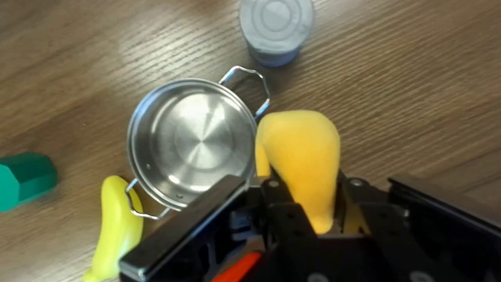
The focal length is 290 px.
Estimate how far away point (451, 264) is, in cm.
10.1
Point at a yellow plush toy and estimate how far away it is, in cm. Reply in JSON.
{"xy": [298, 143], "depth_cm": 15.6}
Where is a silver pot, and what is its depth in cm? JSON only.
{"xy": [192, 132], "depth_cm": 24.1}
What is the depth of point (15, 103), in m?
0.254
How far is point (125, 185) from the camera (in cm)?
24.3
